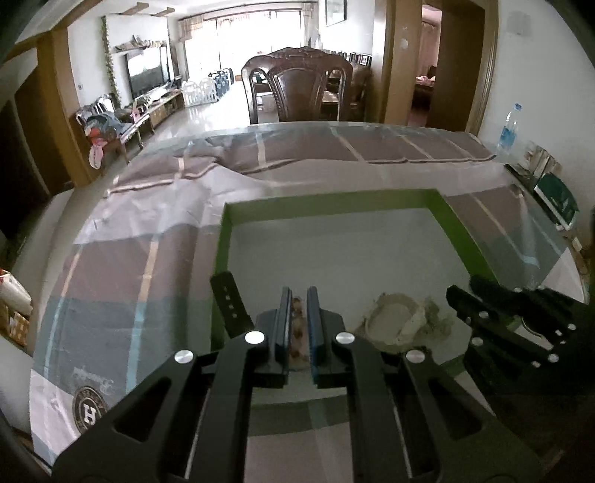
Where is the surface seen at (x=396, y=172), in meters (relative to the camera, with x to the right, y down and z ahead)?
(0.193, -0.124, 0.408)

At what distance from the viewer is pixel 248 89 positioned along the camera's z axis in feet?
2.537

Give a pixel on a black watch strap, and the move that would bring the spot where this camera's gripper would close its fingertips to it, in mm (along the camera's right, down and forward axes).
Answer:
(227,301), offset (-50, 12, 22)

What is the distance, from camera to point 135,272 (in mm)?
267

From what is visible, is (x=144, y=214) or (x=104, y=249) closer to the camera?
(x=104, y=249)

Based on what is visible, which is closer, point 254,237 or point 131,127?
point 254,237

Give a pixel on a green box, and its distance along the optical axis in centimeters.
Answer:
(335, 195), 26.1 centimeters

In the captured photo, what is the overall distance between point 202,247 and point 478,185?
0.587 metres

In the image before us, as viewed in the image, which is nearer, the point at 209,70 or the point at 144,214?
the point at 144,214

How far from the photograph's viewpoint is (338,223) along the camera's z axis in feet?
0.921

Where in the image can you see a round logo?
[89,409]

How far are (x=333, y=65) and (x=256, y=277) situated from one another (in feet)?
2.918

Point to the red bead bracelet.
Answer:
(298, 327)

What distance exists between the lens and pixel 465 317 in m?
0.118

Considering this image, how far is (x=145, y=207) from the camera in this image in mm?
363

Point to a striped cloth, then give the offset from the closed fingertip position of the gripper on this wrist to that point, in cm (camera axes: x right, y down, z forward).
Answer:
[149, 238], offset (-23.8, -3.0, 18.1)

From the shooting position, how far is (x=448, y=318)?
7.63 inches

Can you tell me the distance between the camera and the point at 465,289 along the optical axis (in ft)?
0.671

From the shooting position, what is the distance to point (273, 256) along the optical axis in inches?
10.77

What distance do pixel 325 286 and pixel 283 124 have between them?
1.702ft

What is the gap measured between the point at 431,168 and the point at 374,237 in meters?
0.285

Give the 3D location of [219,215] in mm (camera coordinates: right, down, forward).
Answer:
(-122, -31, 341)
